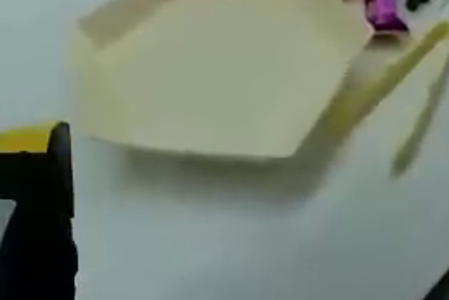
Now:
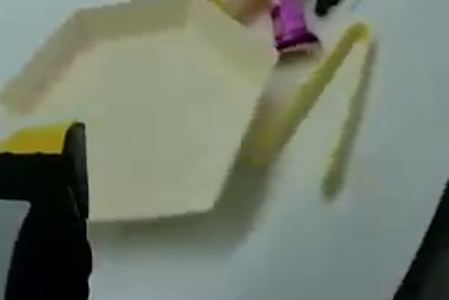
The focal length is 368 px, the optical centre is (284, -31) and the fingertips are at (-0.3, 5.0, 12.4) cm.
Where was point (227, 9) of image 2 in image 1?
out of view
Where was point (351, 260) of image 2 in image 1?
[408, 235]
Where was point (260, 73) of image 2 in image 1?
[351, 48]
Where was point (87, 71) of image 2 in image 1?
[174, 19]
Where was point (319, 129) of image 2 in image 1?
[397, 109]
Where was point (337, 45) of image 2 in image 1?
[424, 37]
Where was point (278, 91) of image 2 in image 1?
[364, 68]
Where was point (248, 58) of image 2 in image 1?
[342, 29]
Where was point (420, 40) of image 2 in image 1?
out of view
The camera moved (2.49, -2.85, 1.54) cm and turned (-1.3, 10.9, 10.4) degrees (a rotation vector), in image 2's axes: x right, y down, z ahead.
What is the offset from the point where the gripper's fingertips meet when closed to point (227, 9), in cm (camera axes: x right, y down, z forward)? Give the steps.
Same point in image 1: out of view, so can't triangulate
Depth ~ 31.5 cm
Right of the camera = (x - centre x) * depth / focal length = (227 - 284) * 31.5 / 368 = -4.9 cm
Down from the camera = (y - centre y) * depth / focal length = (9 - (-31)) * 31.5 / 368 = 3.4 cm
Offset = (right, down, depth) - fingertips = (-4.9, 3.4, 31.5) - (-0.3, 5.0, 12.4) = (-4.6, -1.6, 19.1) cm
Would closing now pinch that exact spot? no
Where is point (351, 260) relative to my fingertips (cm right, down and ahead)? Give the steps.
Same point in image 1: (408, 235)
Lens distortion: too large to triangulate
Depth ~ 14.7 cm
Right of the camera ~ 3.5 cm
Down from the camera ~ 15.4 cm
Offset = (right, down, depth) - fingertips = (3.5, 15.4, 14.7) - (-0.3, 5.0, 12.4) = (3.8, 10.4, 2.3) cm
Would closing now pinch that exact spot? no
